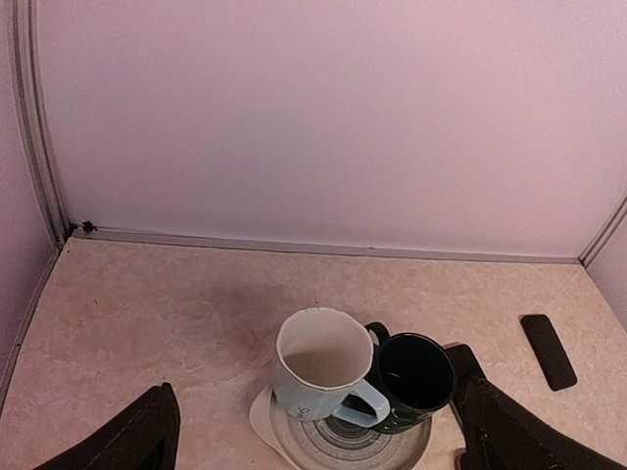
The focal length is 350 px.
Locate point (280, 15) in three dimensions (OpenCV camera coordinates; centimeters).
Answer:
(-3.8, -25.0, 33.7)

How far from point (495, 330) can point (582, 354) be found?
212 mm

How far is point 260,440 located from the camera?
312 mm

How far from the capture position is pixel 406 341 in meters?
0.337

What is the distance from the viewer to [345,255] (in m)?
0.556

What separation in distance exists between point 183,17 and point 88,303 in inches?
14.68

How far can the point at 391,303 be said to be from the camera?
495mm

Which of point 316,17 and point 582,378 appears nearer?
point 316,17

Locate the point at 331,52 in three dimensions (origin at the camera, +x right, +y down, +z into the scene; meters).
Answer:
(0.021, -0.220, 0.375)

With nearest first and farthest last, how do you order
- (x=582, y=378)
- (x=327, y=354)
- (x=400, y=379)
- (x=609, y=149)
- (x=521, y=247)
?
1. (x=327, y=354)
2. (x=400, y=379)
3. (x=582, y=378)
4. (x=609, y=149)
5. (x=521, y=247)

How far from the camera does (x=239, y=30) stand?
344mm

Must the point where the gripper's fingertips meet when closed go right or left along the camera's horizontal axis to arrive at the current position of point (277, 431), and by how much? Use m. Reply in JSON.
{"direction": "left", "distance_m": 0.038}

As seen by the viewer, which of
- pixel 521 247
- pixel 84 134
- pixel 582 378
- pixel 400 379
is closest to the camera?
pixel 400 379

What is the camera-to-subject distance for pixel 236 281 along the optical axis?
470 mm

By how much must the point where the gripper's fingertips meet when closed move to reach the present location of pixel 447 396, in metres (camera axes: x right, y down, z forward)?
(0.127, 0.105, 0.200)

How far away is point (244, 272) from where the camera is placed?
0.484m

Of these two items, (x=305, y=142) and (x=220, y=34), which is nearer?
(x=220, y=34)

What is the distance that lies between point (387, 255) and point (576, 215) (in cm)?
48.1

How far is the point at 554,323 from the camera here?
0.526 m

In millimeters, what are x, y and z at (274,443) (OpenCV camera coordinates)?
(-38, 198, 289)

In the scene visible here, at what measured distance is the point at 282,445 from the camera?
30.0 centimetres

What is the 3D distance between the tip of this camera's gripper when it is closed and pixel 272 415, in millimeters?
262

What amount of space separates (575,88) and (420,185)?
0.328 m

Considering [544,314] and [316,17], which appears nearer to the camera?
[316,17]

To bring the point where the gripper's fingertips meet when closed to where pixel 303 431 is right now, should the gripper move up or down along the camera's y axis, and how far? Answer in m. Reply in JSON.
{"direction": "down", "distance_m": 0.152}

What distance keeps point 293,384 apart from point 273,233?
327 mm

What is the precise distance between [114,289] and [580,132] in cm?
80.2
